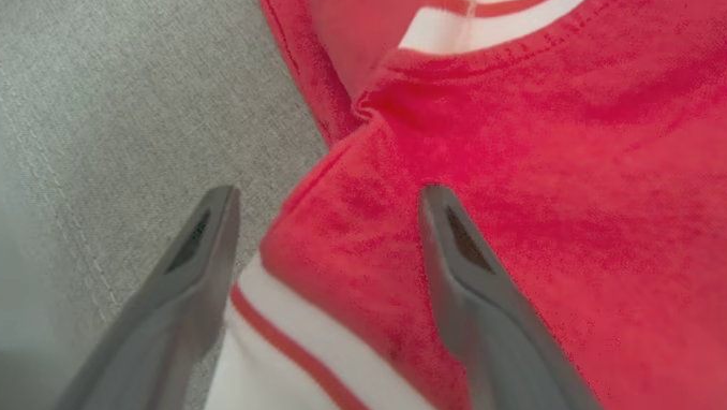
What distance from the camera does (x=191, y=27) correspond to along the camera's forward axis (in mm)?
199

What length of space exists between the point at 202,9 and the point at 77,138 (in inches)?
2.73

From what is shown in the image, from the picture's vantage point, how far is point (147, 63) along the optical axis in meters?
0.192

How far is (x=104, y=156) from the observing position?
17.7cm

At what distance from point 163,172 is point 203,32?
0.200 feet

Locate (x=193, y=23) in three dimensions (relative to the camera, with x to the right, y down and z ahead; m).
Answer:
(-0.066, -0.071, 0.200)

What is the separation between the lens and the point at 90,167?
0.577 feet

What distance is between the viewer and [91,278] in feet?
0.527

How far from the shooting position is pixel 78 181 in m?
0.175

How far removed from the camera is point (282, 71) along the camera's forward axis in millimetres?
186

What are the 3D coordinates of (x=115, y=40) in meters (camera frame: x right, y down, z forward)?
(-0.097, -0.064, 0.198)

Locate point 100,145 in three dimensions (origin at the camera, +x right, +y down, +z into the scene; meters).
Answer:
(-0.092, -0.021, 0.179)

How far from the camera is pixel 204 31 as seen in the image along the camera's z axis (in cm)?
19.7

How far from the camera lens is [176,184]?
0.558 feet
